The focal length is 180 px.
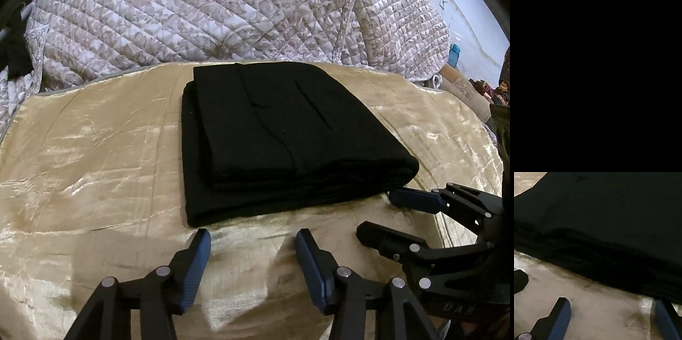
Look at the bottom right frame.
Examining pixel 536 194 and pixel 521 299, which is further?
pixel 536 194

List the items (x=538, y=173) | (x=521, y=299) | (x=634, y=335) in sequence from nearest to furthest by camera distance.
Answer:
(x=634, y=335) < (x=521, y=299) < (x=538, y=173)

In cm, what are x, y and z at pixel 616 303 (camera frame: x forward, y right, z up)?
(12.1, 1.2, -3.3)

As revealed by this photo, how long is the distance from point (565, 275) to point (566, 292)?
0.050 ft

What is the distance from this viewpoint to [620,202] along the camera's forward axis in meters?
0.15

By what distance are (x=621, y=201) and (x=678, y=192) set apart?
5.3cm

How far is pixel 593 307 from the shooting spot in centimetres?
12.1

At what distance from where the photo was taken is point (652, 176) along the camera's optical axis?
164 mm

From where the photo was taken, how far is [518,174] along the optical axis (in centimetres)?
30.3

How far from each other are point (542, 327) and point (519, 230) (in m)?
0.10

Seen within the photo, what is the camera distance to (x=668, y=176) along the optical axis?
0.16 meters

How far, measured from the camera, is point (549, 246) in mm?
144

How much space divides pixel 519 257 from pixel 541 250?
29 millimetres

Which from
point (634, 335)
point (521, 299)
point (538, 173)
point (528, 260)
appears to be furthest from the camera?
point (538, 173)

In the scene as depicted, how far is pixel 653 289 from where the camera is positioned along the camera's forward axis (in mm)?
113

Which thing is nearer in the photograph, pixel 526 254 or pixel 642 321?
pixel 642 321

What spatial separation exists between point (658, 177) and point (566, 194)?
9.2cm

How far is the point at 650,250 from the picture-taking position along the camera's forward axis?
105 mm

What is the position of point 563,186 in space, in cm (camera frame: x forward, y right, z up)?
(17.8, -3.7, 7.2)

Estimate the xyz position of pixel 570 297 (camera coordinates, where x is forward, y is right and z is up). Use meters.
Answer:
(0.129, -0.020, -0.030)

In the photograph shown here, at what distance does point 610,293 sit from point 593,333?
0.03m

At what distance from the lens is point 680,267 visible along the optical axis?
0.318 ft

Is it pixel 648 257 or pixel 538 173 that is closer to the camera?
pixel 648 257
